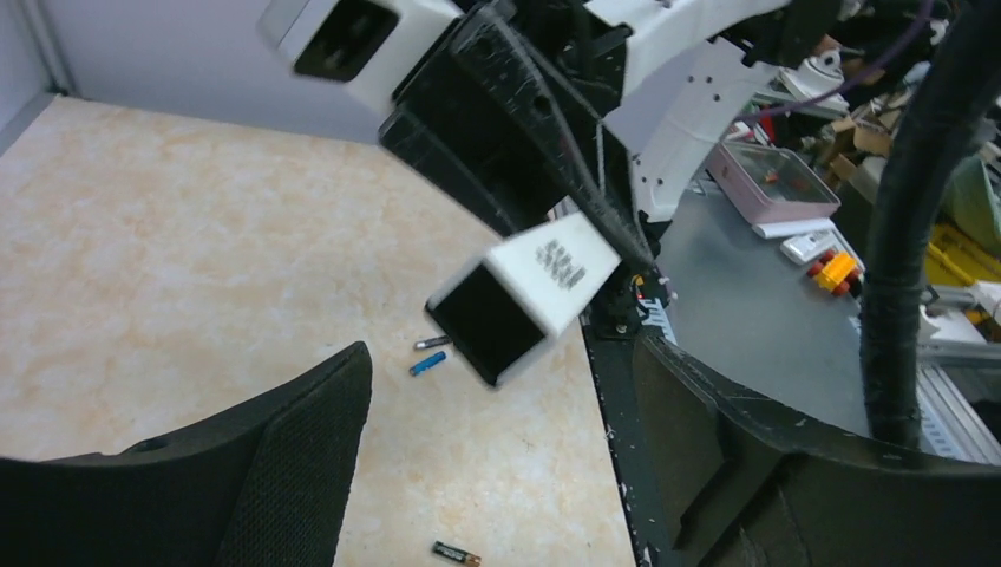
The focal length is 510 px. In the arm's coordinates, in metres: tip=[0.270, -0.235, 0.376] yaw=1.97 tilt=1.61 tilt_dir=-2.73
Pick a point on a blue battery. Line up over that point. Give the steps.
Blue battery: at (429, 363)
Going straight down, the gripper lands at: (508, 349)
Offset right in the image ≈ -0.014 m
Offset up in the image ≈ 0.226 m, ignoring height (the point only appears below the landing spot because of the viewpoint)
Image right, in the arm's axes = (cos(yaw), sin(yaw)) = (cos(1.97), sin(1.97)) = (-0.389, 0.921)
Image up, in the arm's axes = (-sin(yaw), cos(yaw)) = (-0.921, -0.389)
Move = offset right · image right + offset up · image up = -0.014 · (-0.389, 0.921) + 0.226 · (-0.921, -0.389) = (-0.203, -0.101) m
Target = tip + move = (0.270, -0.235) + (-0.203, -0.101) = (0.067, -0.336) m
Length of the move = √((-0.203)² + (-0.101)²) = 0.227 m
Lined up already (within 0.02 m)? 0.227 ≥ 0.02, so no
